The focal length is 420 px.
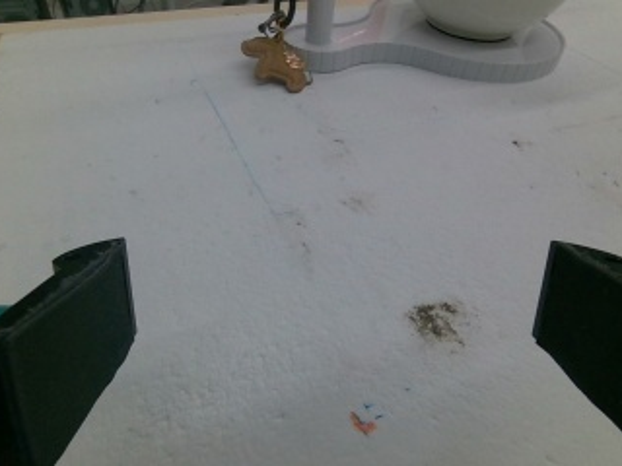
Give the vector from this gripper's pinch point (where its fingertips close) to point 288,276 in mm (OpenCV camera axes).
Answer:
(-14, 11, 69)

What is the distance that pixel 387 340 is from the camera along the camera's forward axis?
0.166 meters

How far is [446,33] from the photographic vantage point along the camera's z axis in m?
0.356

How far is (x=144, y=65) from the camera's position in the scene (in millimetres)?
304

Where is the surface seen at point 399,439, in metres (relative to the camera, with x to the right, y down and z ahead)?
(0.029, 0.069, 0.141)

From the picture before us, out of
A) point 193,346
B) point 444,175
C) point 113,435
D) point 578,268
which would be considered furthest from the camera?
point 444,175

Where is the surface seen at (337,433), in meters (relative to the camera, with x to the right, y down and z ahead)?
(0.009, 0.067, 0.140)

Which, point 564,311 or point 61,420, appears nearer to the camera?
point 61,420

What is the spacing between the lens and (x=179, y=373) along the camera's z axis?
149 mm

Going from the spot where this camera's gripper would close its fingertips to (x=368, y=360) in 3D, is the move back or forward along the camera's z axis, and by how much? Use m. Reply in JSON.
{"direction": "forward", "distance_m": 0.046}

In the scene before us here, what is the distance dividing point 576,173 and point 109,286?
267mm

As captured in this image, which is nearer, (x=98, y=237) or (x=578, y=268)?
(x=578, y=268)

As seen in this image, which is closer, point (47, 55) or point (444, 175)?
point (444, 175)

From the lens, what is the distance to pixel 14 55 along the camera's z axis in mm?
298

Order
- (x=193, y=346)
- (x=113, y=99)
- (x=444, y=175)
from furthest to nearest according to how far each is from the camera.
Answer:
(x=113, y=99) > (x=444, y=175) > (x=193, y=346)

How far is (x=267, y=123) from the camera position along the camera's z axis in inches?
10.40

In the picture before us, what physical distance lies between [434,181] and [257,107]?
4.82 inches

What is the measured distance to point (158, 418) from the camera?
0.138 meters

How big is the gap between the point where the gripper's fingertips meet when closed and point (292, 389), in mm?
61

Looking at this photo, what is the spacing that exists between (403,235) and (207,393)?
0.378 feet

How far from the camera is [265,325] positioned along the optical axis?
16.6 centimetres

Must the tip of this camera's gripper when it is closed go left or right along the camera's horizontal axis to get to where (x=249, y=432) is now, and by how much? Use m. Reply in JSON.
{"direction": "left", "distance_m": 0.025}

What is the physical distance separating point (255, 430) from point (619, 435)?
12.5 centimetres

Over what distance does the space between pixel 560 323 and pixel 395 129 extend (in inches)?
7.90

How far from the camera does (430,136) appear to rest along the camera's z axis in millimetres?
270

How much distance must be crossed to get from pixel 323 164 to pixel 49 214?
14.2cm

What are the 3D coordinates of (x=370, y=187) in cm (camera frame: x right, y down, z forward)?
(3.2, -2.5, 22.9)
